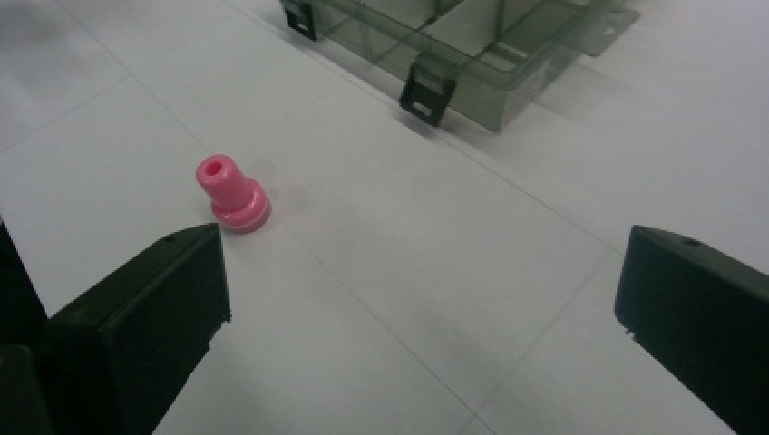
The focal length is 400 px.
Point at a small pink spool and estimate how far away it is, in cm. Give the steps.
Position in the image: (242, 207)
Edges: (216, 156), (253, 230)
Apparent size = √((253 - 216)² + (230 - 156)²) = 83 px
Physical size ≈ 4.0 cm
Distance = focal length × physical size / apparent size = 400 × 4.0 / 83 = 19.3 cm
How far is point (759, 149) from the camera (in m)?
0.188
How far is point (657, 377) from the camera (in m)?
0.144
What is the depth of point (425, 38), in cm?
19.2
